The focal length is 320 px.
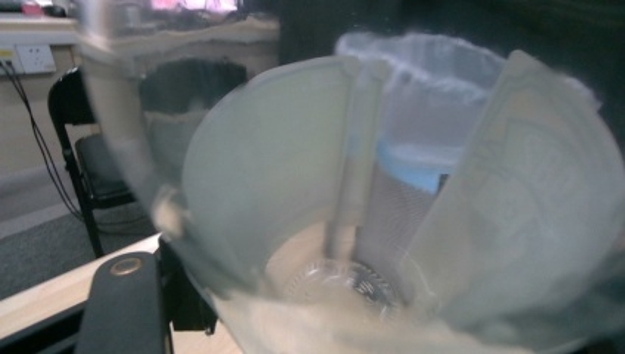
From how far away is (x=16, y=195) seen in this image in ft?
4.466

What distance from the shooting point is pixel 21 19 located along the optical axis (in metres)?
1.014

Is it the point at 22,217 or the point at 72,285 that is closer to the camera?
the point at 72,285

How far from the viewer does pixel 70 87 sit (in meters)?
0.694

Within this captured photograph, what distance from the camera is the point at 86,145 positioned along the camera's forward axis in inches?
40.57

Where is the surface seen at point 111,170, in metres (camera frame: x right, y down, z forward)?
(-0.595, -0.020, 0.939)

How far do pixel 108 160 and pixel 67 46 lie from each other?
0.493 metres

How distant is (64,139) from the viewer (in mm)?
787

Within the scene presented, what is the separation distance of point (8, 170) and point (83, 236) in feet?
1.131

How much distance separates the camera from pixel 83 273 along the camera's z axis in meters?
0.361

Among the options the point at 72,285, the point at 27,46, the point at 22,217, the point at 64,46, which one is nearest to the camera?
the point at 72,285

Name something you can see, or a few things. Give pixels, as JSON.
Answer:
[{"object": "bottle", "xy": [429, 108]}]

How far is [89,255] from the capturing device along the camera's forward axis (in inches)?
46.12

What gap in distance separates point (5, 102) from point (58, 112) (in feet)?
1.856

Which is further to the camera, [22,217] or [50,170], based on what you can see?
[22,217]

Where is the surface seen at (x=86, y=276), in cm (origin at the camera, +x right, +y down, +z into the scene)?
(-25.5, 11.2, 35.8)

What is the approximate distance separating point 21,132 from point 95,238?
1.860 feet

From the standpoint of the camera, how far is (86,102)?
0.737 metres
